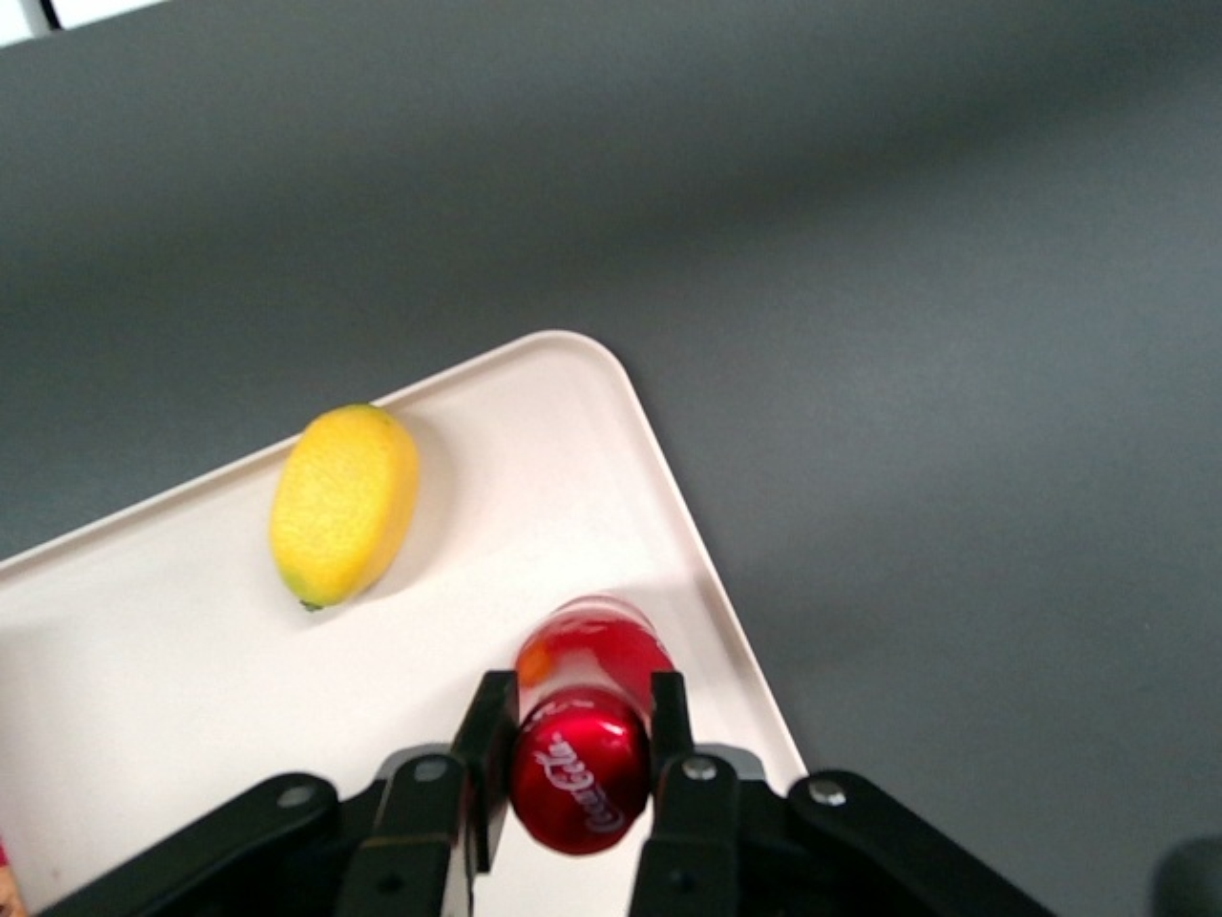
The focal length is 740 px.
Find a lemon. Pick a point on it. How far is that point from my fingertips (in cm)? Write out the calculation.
Where the fingertips would meet: pixel (573, 712), depth ~ 15.5 cm
Lemon: pixel (344, 501), depth ~ 28.9 cm
Ahead = object depth - fingertip depth = 28.9 - 15.5 = 13.4 cm
Right of the fingertips ~ -9.8 cm
Down from the fingertips ~ -3.7 cm
Total distance = sqrt(ahead**2 + right**2 + down**2) = sqrt(13.4**2 + (-9.8)**2 + (-3.7)**2) = 17.0 cm
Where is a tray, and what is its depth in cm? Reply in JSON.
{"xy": [562, 438], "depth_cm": 33.9}
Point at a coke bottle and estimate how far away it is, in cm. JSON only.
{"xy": [577, 747], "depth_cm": 12.9}
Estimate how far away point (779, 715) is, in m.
0.33
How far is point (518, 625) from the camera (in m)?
0.33
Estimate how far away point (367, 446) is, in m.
0.29
